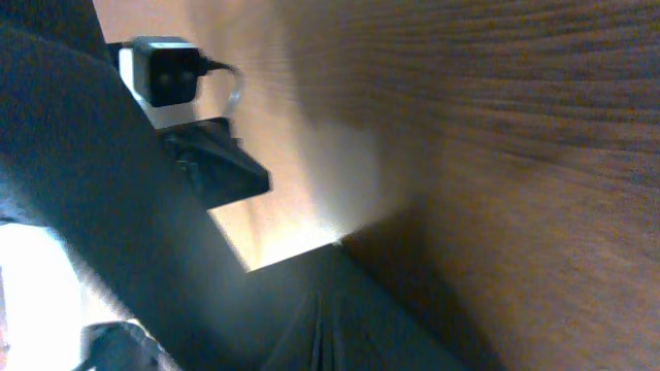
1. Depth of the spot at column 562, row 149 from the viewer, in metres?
Approx. 0.095 m
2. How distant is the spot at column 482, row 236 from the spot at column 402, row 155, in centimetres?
Approx. 5.6 cm
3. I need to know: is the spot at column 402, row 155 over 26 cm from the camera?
No
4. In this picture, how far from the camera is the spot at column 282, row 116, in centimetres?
Approx. 35.4 cm
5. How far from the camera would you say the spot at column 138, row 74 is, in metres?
Approx. 0.233 m
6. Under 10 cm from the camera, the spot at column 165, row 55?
No
